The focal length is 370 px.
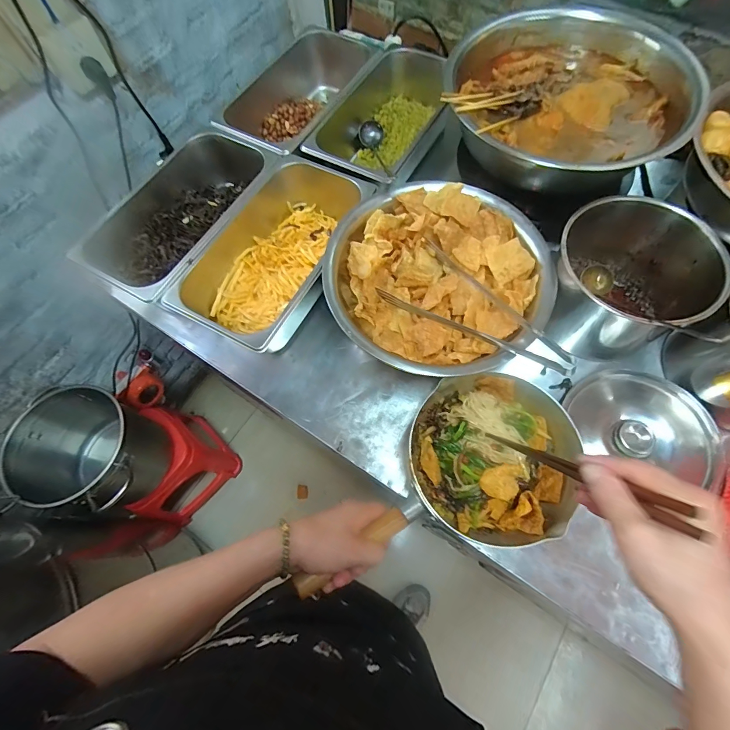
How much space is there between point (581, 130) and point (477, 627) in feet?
4.324

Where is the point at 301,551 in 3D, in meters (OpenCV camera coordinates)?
(-0.060, 0.177, 0.349)

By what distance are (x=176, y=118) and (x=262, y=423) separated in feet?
2.963

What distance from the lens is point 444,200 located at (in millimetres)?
549

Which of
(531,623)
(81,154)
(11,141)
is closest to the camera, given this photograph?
(11,141)

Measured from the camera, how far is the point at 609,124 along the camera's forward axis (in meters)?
0.540

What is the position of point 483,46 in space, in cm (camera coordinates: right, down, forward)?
(19.4, -51.8, 60.3)

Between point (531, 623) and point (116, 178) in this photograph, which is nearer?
point (116, 178)

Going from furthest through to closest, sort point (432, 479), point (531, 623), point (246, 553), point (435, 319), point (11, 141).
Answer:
point (531, 623) > point (11, 141) > point (435, 319) > point (432, 479) > point (246, 553)

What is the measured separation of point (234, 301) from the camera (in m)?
0.564

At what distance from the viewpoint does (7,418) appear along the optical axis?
0.819 m

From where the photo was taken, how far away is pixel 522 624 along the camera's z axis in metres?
1.096

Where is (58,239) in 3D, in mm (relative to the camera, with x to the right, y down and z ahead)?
(-637, -259, 773)

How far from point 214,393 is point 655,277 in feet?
4.547

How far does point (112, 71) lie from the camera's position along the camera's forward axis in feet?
2.311

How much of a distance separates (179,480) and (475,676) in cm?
104.1

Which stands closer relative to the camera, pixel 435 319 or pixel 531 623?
pixel 435 319

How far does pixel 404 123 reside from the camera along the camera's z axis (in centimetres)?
70.6

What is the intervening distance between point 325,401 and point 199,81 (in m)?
0.832

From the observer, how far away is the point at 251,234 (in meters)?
0.613

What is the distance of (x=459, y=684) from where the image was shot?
3.600 feet

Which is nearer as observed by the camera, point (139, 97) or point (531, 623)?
point (139, 97)

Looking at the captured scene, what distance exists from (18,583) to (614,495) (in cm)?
83.1
